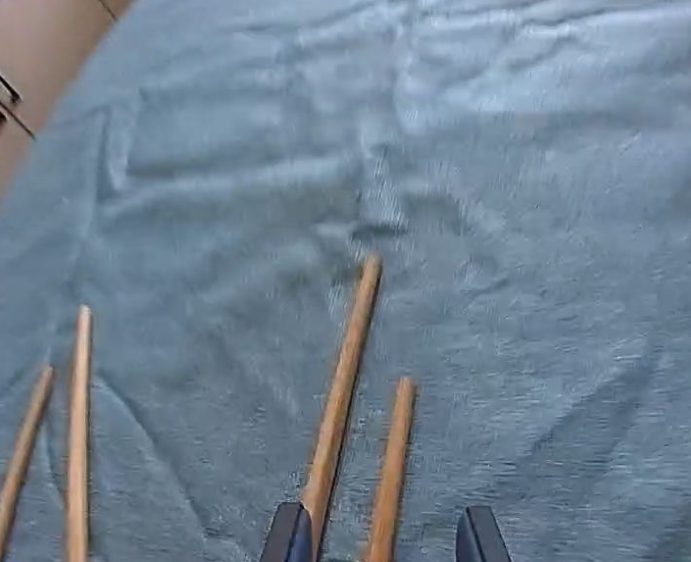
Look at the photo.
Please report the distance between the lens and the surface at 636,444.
15.2 cm
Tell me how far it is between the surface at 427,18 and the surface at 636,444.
24.6 cm
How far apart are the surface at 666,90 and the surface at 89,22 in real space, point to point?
131.9 cm
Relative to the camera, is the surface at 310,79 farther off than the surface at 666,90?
yes
